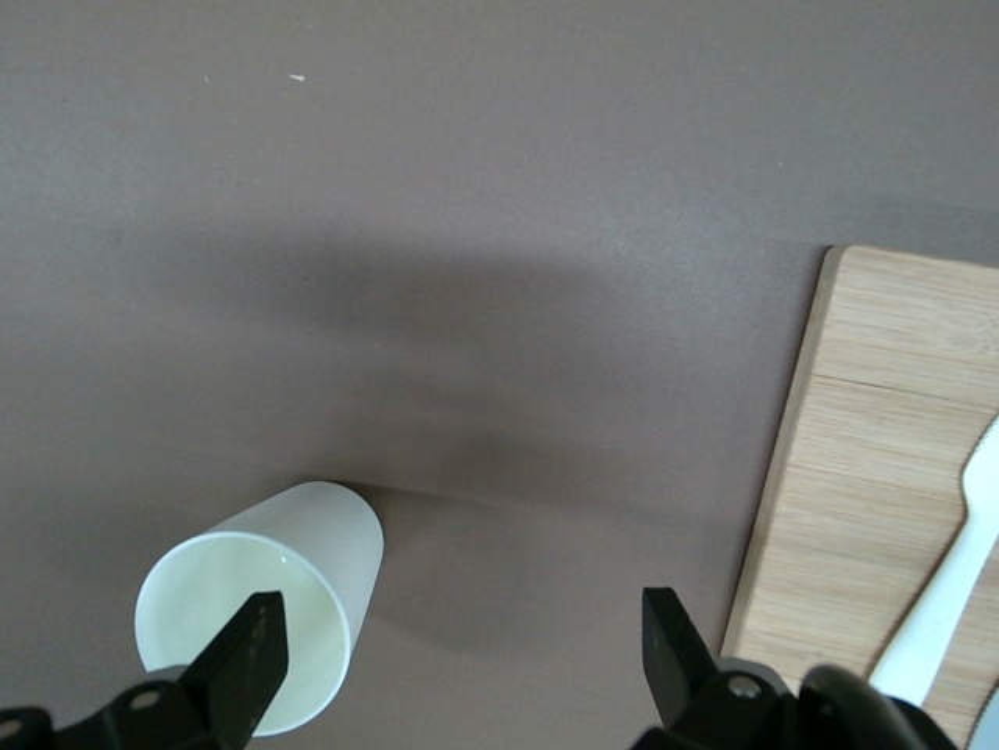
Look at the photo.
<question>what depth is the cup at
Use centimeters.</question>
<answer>~20.8 centimeters</answer>
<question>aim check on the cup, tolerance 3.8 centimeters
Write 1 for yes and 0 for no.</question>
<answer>0</answer>
